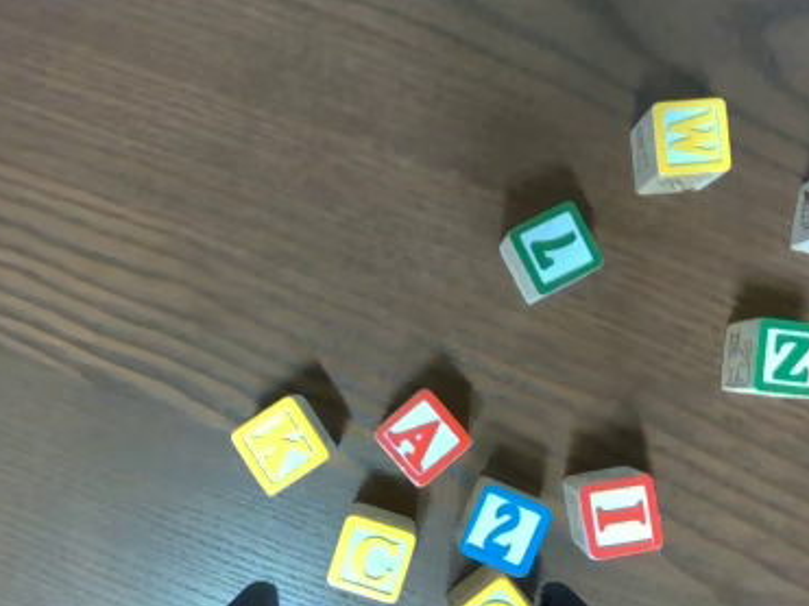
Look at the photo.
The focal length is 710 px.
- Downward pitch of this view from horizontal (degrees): 83
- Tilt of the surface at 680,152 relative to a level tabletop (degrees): 2
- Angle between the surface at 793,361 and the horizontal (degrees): 1
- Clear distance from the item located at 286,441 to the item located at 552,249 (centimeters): 10.1
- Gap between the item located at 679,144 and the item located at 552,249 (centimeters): 3.5
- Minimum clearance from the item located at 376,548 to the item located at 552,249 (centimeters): 10.5
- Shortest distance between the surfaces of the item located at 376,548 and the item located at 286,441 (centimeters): 2.3
